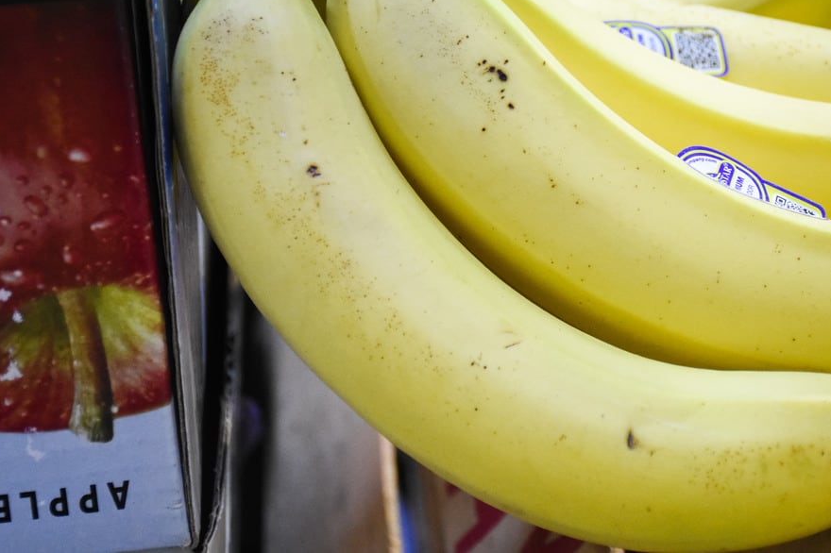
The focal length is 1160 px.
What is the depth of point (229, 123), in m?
0.220
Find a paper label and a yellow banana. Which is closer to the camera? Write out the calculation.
Paper label: at (747, 181), depth: about 25.2 cm
Yellow banana: at (670, 213), depth: about 22.9 cm
Comparison: 22.9 < 25.2
Closer: yellow banana
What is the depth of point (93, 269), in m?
0.221
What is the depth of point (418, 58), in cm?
22.6
